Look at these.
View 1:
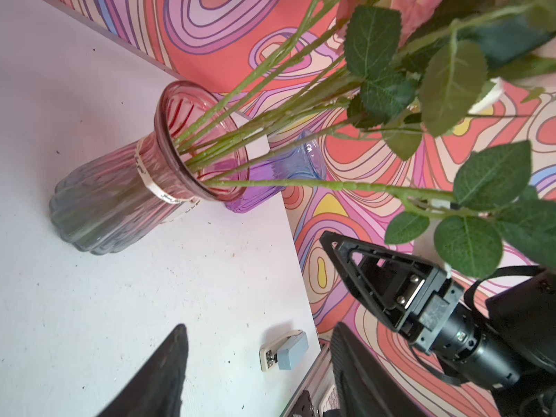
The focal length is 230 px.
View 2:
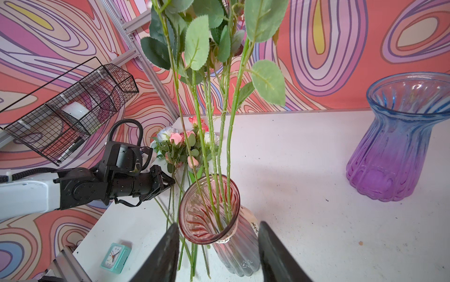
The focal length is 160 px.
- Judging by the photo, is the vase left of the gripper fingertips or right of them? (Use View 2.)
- right
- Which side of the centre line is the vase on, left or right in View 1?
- left
